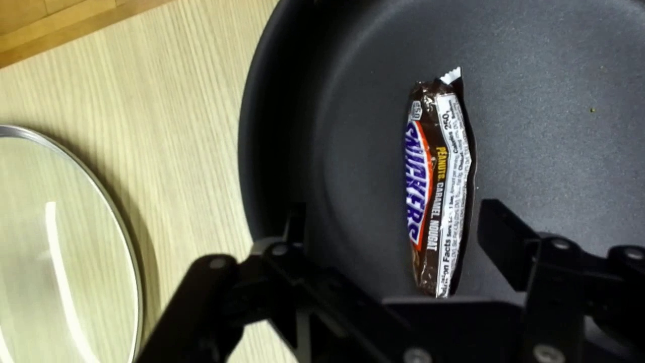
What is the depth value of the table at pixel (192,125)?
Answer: 11 in
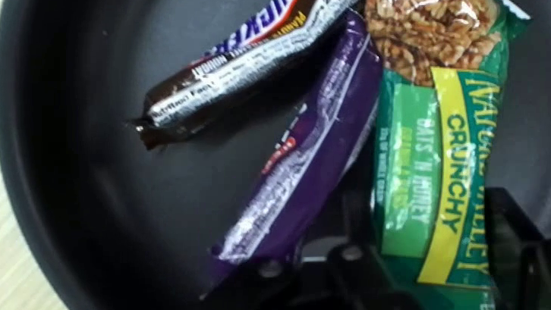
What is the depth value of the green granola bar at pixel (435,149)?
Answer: 6 in
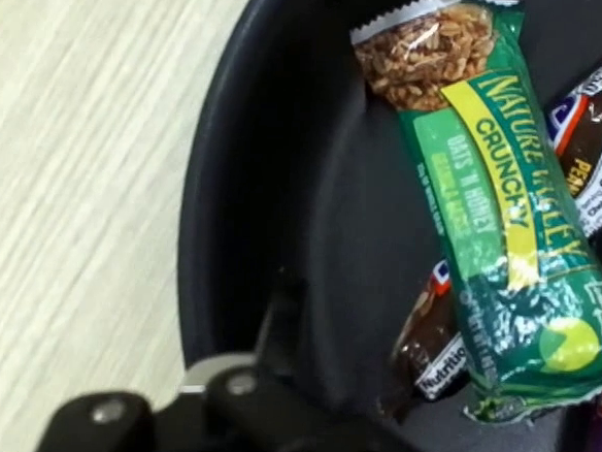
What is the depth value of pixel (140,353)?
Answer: 10 in
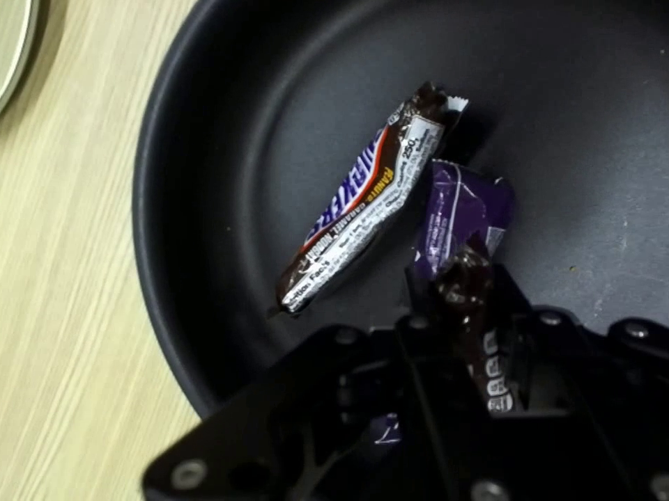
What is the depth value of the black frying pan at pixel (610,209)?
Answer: 9 in
